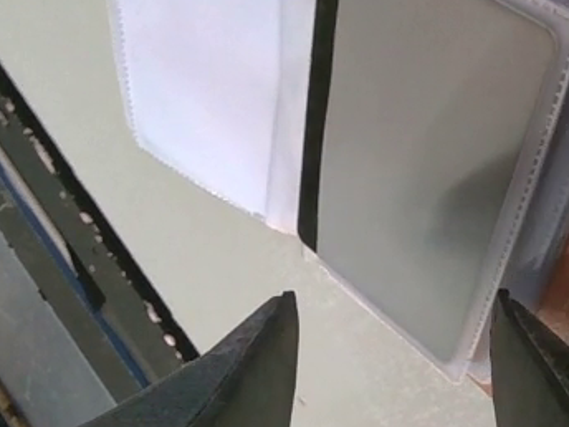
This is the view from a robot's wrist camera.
> Camera-to-spot at (516, 192) range? Report lengths in mm.
129 millimeters.
> Looking at this photo, what's the depth of the spot at (138, 373)? Report lengths in mm.
374 millimeters.
> depth from camera for the spot at (379, 273)
Report lengths in mm.
170 millimeters.
> Looking at this photo, what's the depth of the spot at (415, 139)? Report lengths in mm.
143 millimeters.
> Report the depth value at the spot at (280, 121). Report lengths in mm.
178 millimeters.
